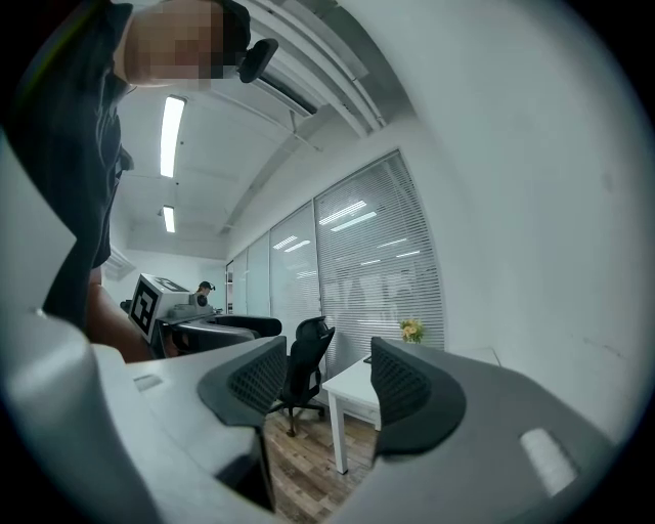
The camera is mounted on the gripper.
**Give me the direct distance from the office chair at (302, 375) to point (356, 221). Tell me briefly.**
About 1.46 m, straight-line.

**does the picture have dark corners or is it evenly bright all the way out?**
dark corners, from the fisheye lens

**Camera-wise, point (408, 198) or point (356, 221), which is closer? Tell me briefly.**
Pretty sure it's point (408, 198).

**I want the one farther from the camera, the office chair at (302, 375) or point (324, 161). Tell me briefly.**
point (324, 161)

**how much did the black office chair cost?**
i can't tell what the chair cost from a photo.

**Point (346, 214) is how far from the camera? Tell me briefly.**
About 1.57 m.

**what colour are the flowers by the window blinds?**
they're mostly yellow.

